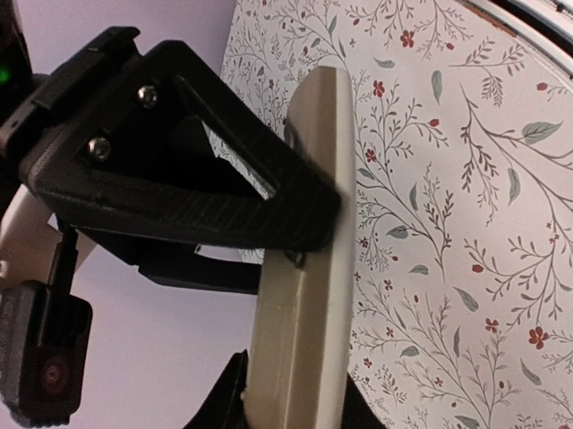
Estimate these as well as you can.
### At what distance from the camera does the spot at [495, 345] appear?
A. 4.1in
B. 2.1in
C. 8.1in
C.

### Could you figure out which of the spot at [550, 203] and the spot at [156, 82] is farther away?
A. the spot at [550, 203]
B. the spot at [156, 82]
A.

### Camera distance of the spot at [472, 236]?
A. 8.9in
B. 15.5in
A.

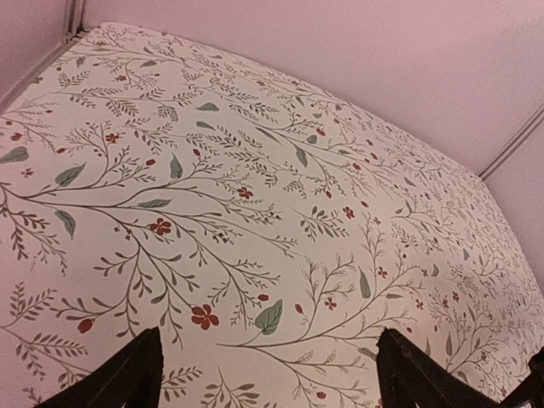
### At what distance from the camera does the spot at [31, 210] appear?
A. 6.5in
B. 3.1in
A.

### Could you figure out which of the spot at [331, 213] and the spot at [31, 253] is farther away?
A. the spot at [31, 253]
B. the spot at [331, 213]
B.

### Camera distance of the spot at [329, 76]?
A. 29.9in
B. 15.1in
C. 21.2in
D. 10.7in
C.

